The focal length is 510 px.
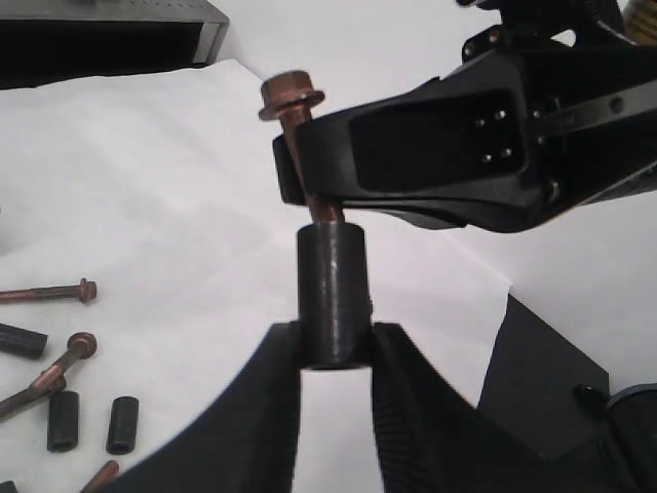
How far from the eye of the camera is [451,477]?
0.199 ft

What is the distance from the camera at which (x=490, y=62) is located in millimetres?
161

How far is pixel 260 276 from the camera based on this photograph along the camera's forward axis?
0.543 m

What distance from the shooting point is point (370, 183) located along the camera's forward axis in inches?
5.89

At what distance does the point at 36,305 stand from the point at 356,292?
0.371m

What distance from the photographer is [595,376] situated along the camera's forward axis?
0.728 m

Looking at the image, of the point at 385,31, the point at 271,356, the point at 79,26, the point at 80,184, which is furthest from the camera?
the point at 385,31

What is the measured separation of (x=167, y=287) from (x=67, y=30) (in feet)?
1.215

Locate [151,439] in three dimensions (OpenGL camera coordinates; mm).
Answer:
(-129, -155, -370)

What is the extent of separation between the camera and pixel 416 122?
0.515 feet

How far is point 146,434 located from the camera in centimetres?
37.0

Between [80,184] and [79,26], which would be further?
[79,26]

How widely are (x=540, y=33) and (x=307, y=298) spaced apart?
0.136 metres

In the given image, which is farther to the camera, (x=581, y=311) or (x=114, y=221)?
(x=581, y=311)

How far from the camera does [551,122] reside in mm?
159

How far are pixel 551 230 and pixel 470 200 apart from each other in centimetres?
63.6

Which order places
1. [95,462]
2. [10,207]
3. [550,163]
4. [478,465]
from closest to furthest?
[478,465] < [550,163] < [95,462] < [10,207]

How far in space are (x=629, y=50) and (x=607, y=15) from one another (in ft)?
0.078

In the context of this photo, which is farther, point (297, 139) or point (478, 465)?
point (297, 139)

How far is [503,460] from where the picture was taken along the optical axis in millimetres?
65

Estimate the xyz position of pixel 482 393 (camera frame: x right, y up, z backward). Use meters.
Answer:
(0.174, -0.192, -0.579)

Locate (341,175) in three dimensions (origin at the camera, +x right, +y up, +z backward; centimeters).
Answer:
(0.3, 1.4, -14.6)

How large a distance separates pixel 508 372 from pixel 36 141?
0.597 metres
